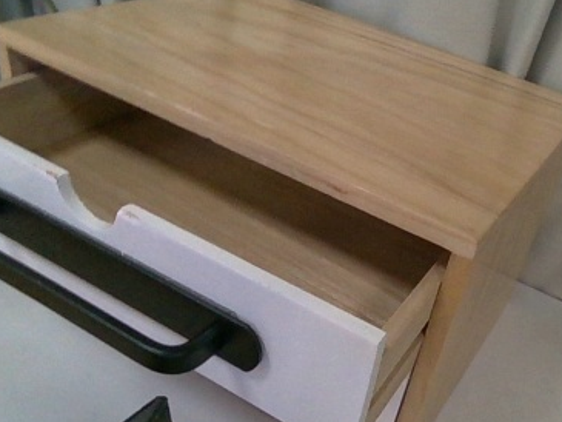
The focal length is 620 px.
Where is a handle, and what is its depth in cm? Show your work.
Pixel: (214, 333)
Opposite edges: (76, 324), (116, 252)
Span in pixels = √((116 − 76)² + (324 − 252)²) = 82 px
True span ≈ 3.8 cm
Distance from the camera = focal length × true span ÷ span in pixels = 620 × 3.8 ÷ 82 = 28.7 cm
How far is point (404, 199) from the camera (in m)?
0.309
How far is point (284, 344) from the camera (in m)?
0.268
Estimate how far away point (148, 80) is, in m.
0.367
